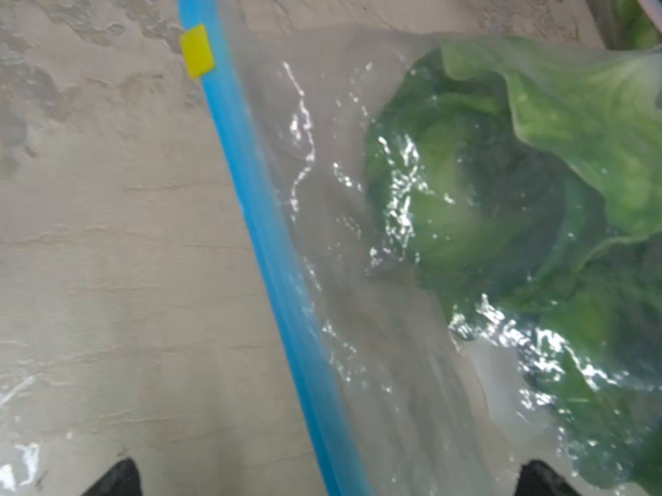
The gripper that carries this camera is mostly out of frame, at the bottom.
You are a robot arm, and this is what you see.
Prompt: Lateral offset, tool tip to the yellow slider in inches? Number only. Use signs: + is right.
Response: -1.7

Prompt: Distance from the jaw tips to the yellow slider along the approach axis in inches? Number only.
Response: 3.3

